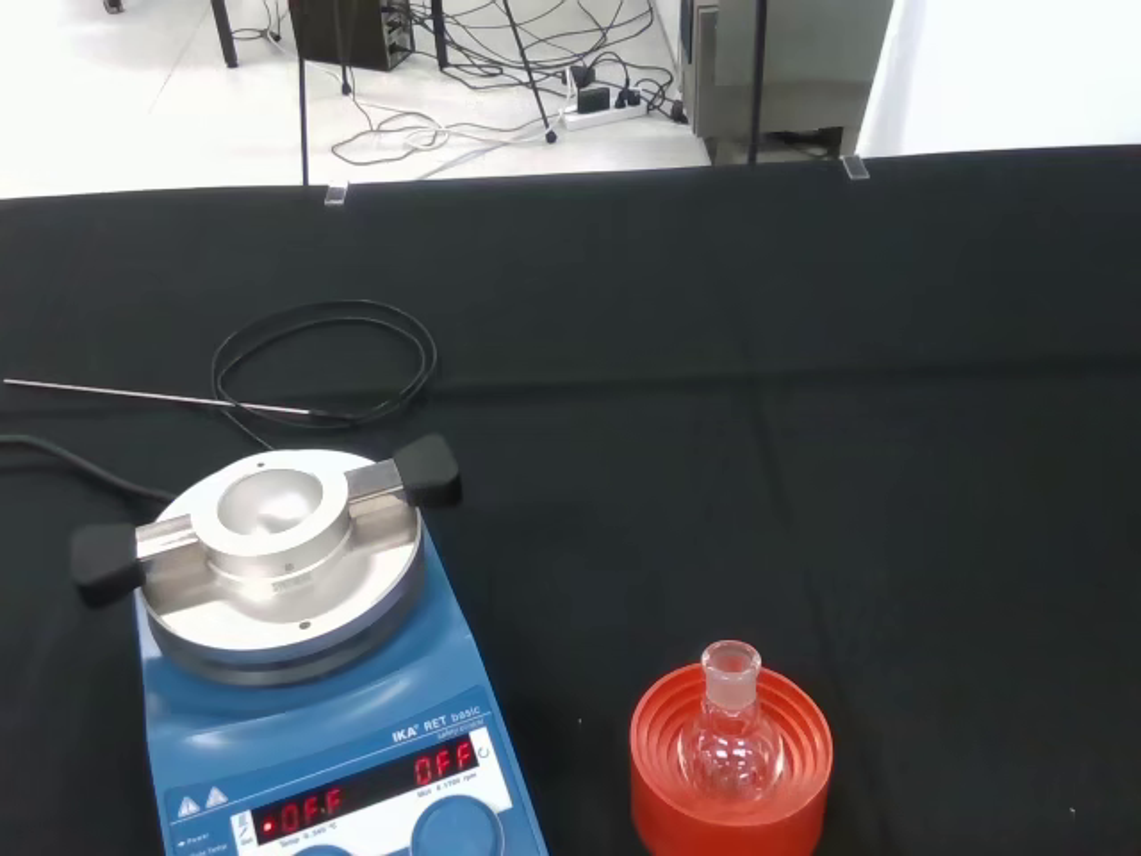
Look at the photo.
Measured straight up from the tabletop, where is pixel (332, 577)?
9.3 cm
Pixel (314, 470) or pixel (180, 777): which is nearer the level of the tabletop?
pixel (180, 777)
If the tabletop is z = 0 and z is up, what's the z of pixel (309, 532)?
11.4 cm
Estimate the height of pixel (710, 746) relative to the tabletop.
5.2 cm
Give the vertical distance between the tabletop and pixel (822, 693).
0.0 cm
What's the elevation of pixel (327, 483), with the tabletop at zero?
11.5 cm
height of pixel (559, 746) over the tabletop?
0.0 cm
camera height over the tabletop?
49.3 cm
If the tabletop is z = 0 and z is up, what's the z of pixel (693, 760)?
4.4 cm
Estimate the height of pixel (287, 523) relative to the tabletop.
10.6 cm
